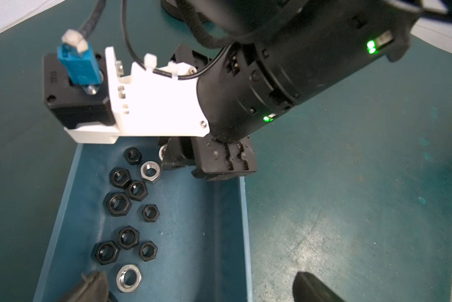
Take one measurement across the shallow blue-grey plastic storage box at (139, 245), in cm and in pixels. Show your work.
True span ≈ 16.4 cm
Opposite edges: (49, 245), (249, 246)
Span in the image = √((249 - 49)² + (246 - 245)²) = 200 px
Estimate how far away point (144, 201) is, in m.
0.238
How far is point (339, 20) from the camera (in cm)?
8.5
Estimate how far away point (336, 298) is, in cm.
7.4
